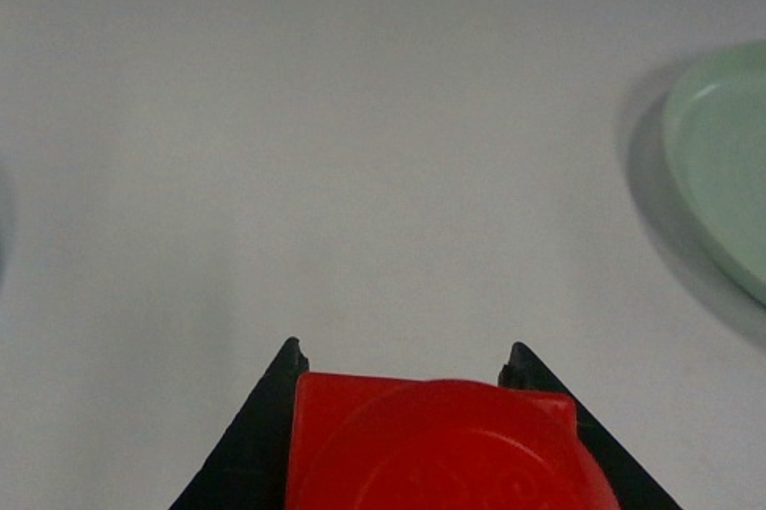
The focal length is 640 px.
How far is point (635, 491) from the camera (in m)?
0.07
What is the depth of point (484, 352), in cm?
24.8
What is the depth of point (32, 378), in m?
0.23
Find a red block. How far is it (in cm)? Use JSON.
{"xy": [444, 479], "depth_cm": 5.7}
